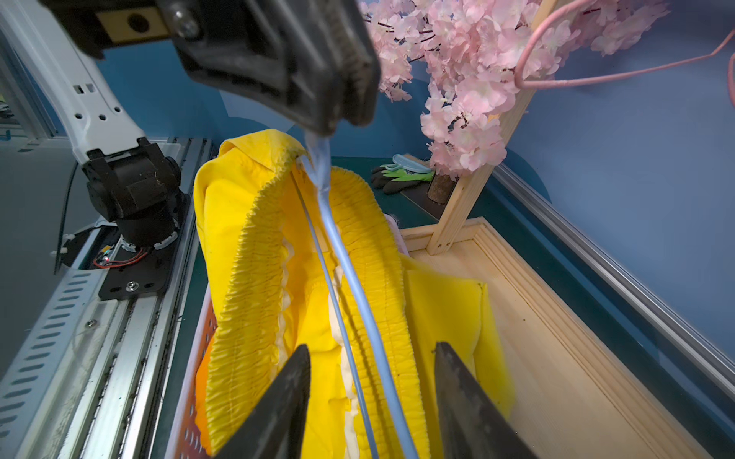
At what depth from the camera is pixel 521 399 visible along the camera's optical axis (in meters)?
0.347

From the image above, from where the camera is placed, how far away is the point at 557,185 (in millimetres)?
598

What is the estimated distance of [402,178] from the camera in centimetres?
69.4

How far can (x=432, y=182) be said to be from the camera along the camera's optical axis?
66.8 cm

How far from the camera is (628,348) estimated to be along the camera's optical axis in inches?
17.65

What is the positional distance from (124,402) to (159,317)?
0.091 metres

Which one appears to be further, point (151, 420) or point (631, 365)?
point (631, 365)

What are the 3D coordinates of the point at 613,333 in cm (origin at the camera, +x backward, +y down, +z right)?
(-46.7, 20.2, 44.5)

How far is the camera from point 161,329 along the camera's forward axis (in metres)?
0.328

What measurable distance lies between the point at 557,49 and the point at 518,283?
35.9 cm

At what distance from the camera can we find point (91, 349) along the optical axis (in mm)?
296

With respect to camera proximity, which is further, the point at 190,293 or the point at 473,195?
the point at 473,195

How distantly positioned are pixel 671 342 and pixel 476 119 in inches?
19.17

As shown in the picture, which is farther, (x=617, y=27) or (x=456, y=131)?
(x=617, y=27)

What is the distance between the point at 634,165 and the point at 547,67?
0.347 metres

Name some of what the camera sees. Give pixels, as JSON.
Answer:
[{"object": "blue hanger", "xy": [355, 285]}, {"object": "yellow shorts", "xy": [255, 254]}]

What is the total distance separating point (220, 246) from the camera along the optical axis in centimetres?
17.9

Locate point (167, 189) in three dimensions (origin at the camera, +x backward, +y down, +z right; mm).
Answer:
(-347, -32, -271)
